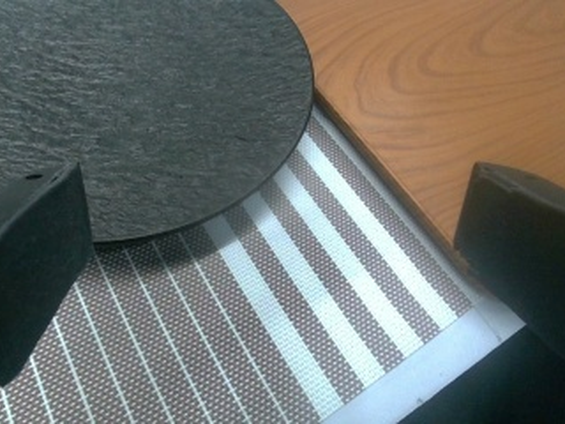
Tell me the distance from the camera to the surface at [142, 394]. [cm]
14.5
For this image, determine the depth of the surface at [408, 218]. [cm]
20.4
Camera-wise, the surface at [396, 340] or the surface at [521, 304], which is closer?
surface at [521, 304]
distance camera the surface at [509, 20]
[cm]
29.0
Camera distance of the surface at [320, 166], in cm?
21.1
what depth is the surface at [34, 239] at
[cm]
6.5
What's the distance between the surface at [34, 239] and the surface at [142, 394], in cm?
10.4
